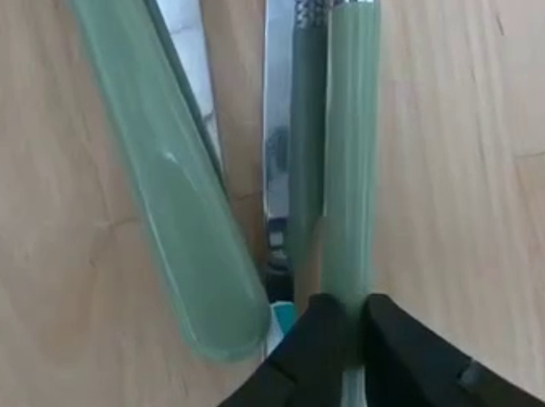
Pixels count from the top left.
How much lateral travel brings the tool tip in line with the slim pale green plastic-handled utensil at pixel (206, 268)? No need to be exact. 3 centimeters left or so.
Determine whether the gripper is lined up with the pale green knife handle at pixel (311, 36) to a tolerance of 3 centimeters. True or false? false
